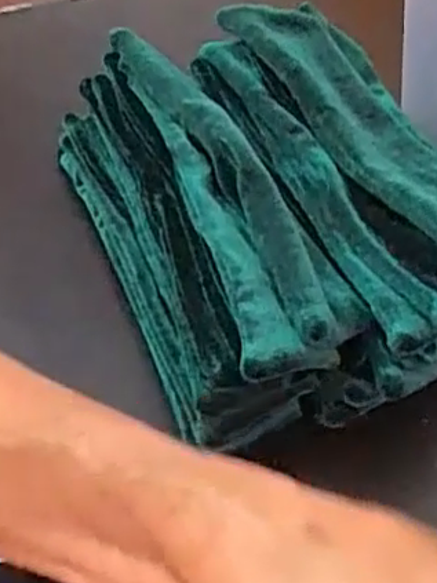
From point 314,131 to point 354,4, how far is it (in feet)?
1.15

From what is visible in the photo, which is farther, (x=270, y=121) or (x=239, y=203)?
(x=270, y=121)

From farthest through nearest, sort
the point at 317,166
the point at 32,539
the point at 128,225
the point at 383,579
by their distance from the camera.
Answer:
the point at 128,225
the point at 317,166
the point at 32,539
the point at 383,579

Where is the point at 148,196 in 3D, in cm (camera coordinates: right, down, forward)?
(-2.9, -3.9, 32.9)

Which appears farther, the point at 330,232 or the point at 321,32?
the point at 321,32

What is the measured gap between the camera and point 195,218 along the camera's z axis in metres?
0.29

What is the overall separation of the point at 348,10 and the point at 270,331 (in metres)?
0.45

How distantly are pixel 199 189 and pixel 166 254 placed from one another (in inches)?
1.34

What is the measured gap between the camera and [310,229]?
30.3 centimetres

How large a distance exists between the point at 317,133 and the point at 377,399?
0.350ft

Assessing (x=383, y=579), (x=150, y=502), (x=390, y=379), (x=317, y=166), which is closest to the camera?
(x=383, y=579)

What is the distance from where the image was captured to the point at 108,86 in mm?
372

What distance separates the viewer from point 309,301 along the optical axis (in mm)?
257

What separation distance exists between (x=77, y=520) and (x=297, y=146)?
0.18 m

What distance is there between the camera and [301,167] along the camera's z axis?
0.32m

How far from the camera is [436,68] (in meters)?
0.35

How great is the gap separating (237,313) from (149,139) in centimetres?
11.2

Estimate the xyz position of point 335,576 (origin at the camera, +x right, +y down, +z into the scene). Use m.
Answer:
(0.022, 0.052, 0.151)

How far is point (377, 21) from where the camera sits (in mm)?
634

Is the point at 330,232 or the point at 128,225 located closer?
the point at 330,232

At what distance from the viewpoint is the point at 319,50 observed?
0.35 m

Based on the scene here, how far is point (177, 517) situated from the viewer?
17.5 cm

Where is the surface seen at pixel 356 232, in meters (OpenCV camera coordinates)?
(0.050, -0.022, 0.288)
